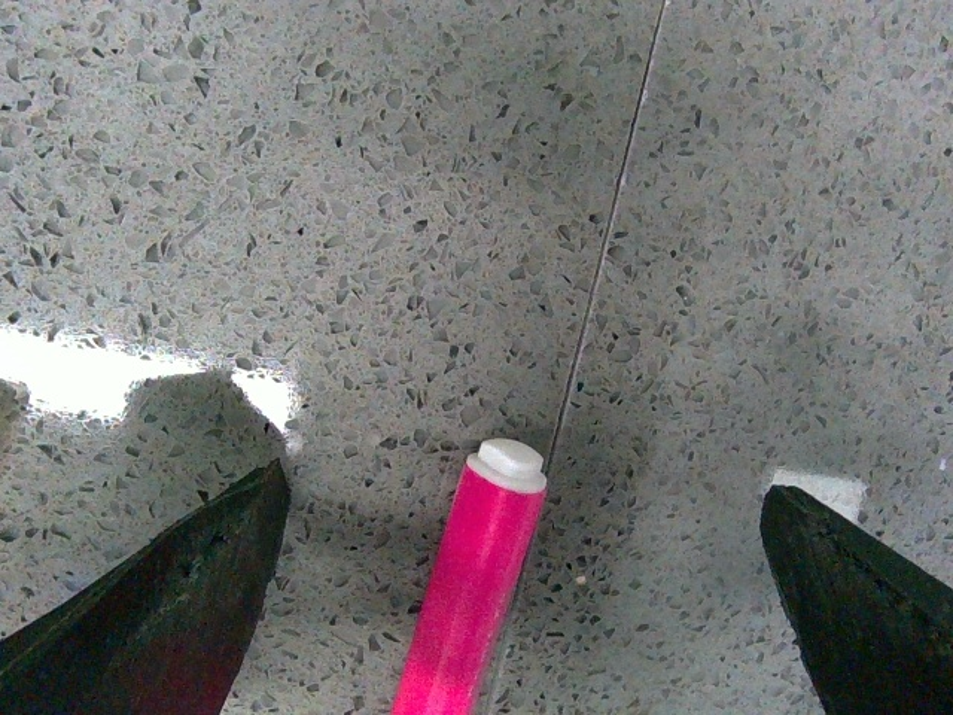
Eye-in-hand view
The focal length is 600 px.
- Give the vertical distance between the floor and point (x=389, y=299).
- 0.0 cm
